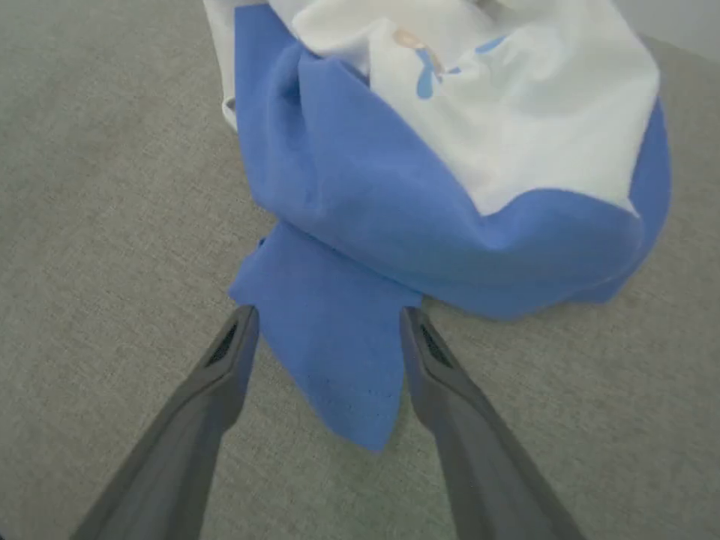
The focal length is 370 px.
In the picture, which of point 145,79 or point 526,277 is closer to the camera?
point 526,277

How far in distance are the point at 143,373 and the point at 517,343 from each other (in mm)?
145

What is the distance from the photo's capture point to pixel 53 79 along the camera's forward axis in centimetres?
19.2

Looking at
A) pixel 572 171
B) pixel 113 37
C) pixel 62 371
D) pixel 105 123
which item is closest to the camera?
pixel 572 171

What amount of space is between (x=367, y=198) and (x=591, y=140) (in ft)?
0.22

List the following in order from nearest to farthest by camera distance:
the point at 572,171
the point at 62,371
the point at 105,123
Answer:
the point at 572,171
the point at 62,371
the point at 105,123

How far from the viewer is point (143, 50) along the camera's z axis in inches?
8.02

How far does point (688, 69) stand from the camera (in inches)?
9.21

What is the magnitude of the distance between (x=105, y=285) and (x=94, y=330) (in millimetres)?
20

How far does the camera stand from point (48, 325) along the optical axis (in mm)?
144

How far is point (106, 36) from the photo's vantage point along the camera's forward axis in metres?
0.21

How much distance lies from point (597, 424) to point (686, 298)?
71 mm

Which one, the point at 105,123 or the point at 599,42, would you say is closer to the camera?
the point at 599,42

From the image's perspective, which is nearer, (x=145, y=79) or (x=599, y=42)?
(x=599, y=42)

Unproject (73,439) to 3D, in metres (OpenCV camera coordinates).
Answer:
(-0.112, 0.066, 0.134)

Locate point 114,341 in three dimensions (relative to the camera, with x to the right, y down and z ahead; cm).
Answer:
(-10.0, 2.9, 14.2)

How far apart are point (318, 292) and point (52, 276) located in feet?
0.39

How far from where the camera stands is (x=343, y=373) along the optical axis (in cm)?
13.9

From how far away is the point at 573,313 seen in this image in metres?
0.15

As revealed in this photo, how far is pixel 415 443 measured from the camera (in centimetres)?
13.2

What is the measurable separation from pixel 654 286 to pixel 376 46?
0.486ft

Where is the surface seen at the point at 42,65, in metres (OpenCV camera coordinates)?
(-0.186, -0.121, 0.196)

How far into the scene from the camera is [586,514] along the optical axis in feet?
0.41
